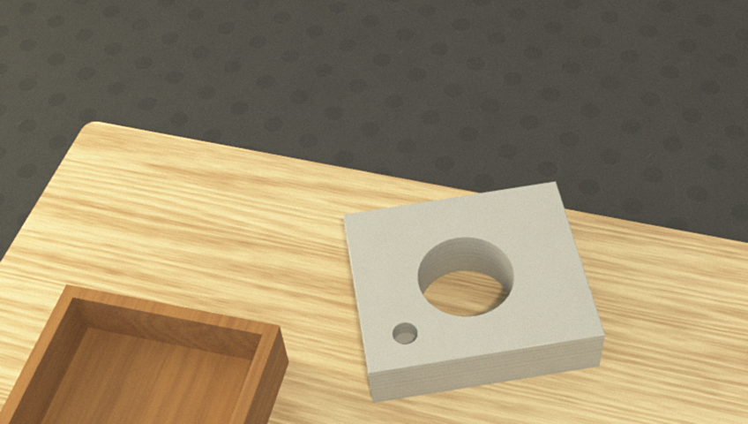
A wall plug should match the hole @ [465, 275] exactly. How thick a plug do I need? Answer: 0.049 m.
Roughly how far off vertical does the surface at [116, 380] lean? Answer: 90 degrees.
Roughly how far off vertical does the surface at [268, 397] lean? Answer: 0 degrees.
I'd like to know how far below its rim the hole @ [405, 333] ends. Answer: 0.010 m.
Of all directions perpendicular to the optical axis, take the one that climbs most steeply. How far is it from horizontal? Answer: 38 degrees.
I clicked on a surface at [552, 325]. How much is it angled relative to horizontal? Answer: 0 degrees.
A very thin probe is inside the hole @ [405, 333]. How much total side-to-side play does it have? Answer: 0.013 m.
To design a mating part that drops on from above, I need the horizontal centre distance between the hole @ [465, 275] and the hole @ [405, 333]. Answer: 0.046 m.
